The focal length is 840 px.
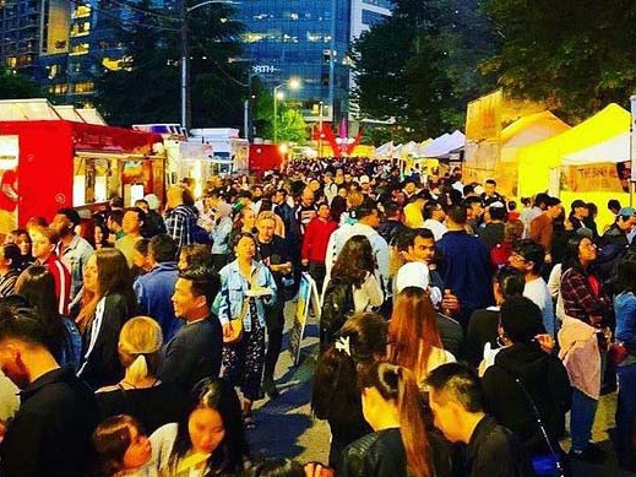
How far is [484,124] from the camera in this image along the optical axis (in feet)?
76.6

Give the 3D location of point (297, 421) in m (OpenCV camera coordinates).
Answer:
(-0.19, 1.63, 7.49)

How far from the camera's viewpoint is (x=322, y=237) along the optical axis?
10192 millimetres

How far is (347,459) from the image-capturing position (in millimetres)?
3260

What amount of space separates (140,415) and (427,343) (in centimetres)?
169

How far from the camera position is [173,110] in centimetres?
5270

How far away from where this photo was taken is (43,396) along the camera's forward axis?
3260 millimetres

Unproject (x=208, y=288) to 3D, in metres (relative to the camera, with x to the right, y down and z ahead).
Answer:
(-0.65, 0.30, 5.01)

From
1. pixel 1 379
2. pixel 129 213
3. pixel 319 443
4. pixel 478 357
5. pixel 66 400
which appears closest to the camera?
pixel 66 400

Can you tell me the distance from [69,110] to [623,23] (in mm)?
11722

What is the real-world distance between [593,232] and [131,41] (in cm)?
4744

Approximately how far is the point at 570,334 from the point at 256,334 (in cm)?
253

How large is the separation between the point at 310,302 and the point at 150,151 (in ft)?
39.0

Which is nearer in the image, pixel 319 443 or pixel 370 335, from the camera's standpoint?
pixel 370 335

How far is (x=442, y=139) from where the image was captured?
32344 millimetres

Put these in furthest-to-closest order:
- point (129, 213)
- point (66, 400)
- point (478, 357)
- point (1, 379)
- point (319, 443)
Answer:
point (129, 213)
point (319, 443)
point (478, 357)
point (1, 379)
point (66, 400)

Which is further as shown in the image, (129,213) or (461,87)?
(461,87)

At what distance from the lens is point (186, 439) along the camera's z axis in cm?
334

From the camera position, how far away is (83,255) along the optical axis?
7987mm

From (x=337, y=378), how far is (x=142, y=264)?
3.77m

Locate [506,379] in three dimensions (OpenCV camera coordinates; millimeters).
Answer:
(930, 695, 4164)

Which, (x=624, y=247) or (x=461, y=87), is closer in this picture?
(x=624, y=247)

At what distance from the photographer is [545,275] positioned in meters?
9.96
